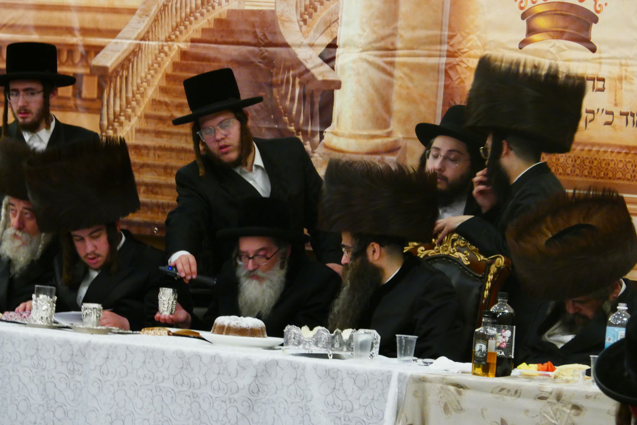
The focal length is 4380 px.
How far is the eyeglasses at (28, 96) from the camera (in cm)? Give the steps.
Endpoints: (8, 96), (43, 95)
Physical size ~ 13.3 cm
Apparent size = sqrt((43 - 8)**2 + (96 - 95)**2) = 35 px
Depth = focal length * physical size / apparent size = 4380 * 13.3 / 35 = 1664.4 cm
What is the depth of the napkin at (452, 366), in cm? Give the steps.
Endpoints: (428, 365), (471, 370)
Physical size ~ 14.9 cm
Apparent size = sqrt((471 - 428)**2 + (370 - 365)**2) = 43 px
Depth = focal length * physical size / apparent size = 4380 * 14.9 / 43 = 1517.7 cm
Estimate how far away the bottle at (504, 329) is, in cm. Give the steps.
Endpoints: (501, 291), (508, 375)
Physical size ~ 28.6 cm
Apparent size = sqrt((508 - 501)**2 + (375 - 291)**2) = 84 px
Depth = focal length * physical size / apparent size = 4380 * 28.6 / 84 = 1491.3 cm
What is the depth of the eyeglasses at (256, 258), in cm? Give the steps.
Endpoints: (235, 257), (279, 252)
Physical size ~ 16.1 cm
Apparent size = sqrt((279 - 235)**2 + (257 - 252)**2) = 44 px
Depth = focal length * physical size / apparent size = 4380 * 16.1 / 44 = 1602.7 cm
